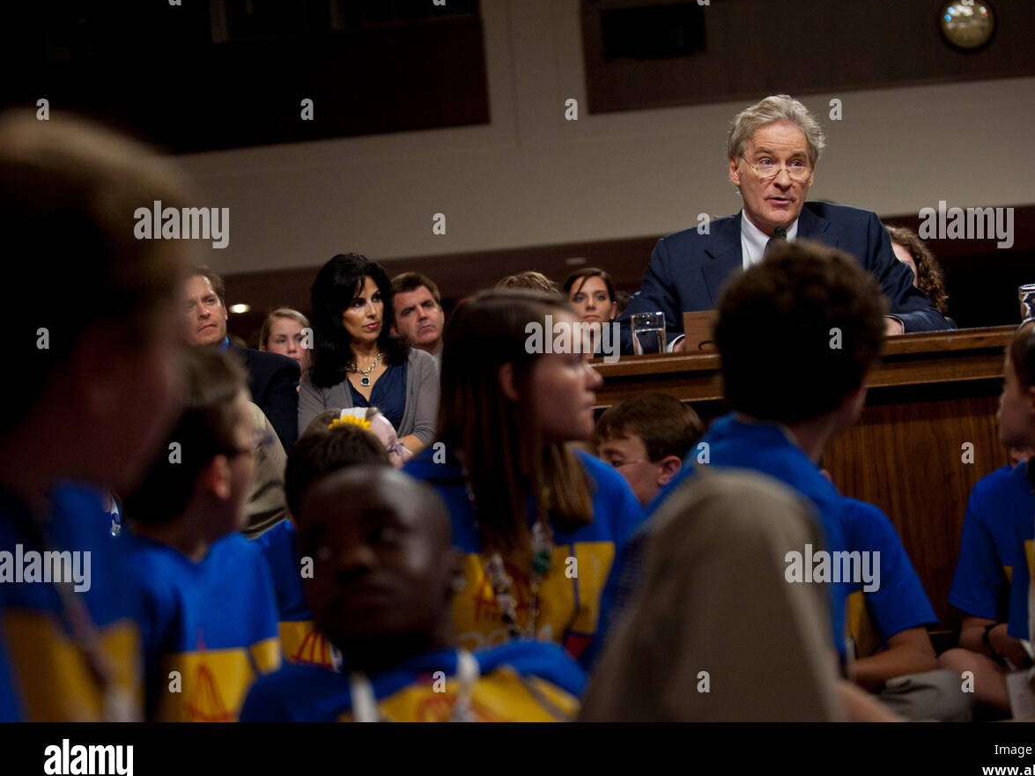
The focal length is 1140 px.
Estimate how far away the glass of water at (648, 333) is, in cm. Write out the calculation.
Edge pixels: (648, 311), (648, 354)
Real span ≈ 11.3 cm
Span in pixels = 354 - 311 = 43 px
Depth = focal length * real span / span in pixels = 1140 * 11.3 / 43 = 299.6 cm
